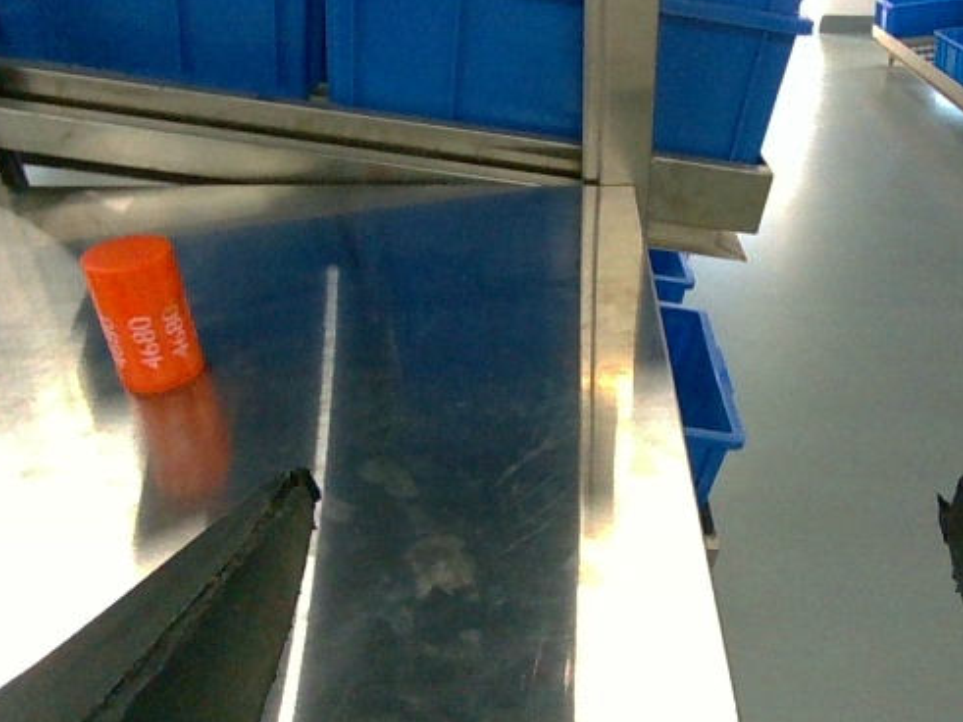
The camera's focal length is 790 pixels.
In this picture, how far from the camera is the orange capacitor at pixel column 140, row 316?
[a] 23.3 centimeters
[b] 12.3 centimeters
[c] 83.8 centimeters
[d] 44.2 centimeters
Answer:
[d]
